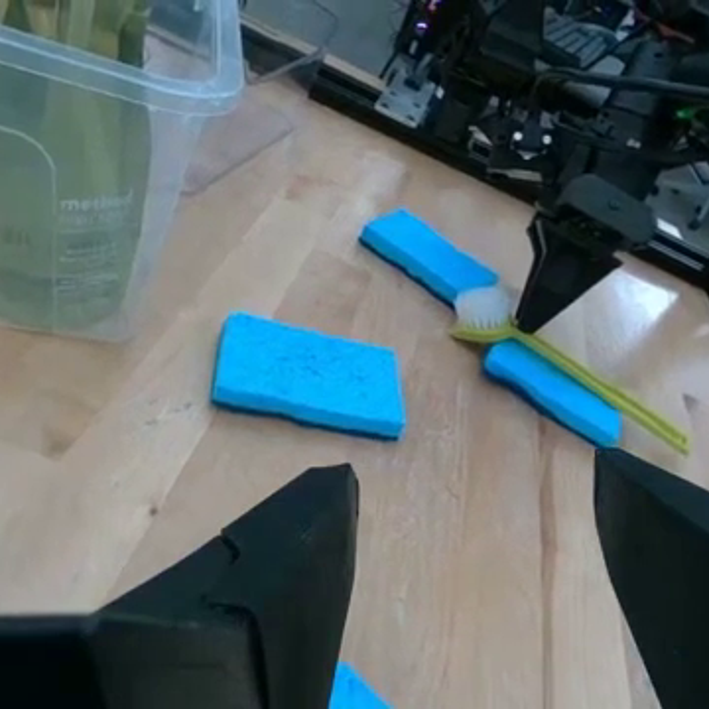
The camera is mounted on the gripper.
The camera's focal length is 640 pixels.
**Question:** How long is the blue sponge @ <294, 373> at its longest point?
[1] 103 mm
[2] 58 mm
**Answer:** 1

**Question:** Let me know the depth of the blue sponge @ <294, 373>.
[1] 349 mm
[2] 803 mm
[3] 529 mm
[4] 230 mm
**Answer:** 1

